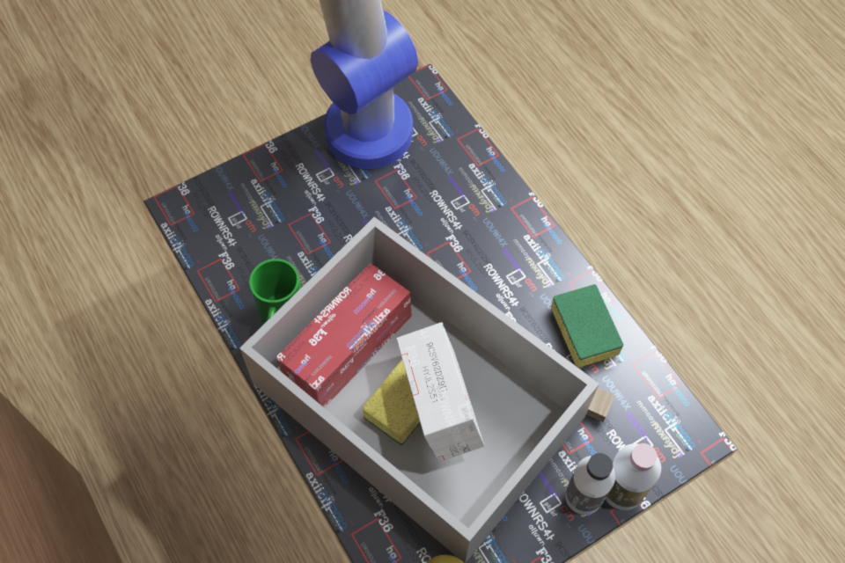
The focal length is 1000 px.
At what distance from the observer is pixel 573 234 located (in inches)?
96.90

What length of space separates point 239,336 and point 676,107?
1.627 metres

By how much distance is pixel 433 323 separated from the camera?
4.704 ft

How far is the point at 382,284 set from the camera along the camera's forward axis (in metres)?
1.381

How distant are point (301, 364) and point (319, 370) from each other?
0.026 meters

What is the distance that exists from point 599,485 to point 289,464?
43.35 inches

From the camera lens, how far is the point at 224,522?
212.2 cm

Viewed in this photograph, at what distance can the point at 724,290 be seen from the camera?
2391 millimetres

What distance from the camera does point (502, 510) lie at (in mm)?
1253

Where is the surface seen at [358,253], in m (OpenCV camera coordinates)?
(-0.088, -0.038, 1.385)

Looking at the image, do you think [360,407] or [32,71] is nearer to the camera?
[360,407]

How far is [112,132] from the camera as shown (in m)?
2.594

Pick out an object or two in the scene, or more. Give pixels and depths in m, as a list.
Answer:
- sponge (586, 325): 1.401 m
- bottle (590, 484): 1.219 m

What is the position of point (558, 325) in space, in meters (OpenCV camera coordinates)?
(0.195, 0.062, 1.435)

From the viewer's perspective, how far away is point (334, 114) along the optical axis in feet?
5.139

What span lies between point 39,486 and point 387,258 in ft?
2.347

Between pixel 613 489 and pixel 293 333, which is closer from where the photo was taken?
pixel 613 489

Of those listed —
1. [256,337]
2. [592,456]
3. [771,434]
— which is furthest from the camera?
[771,434]
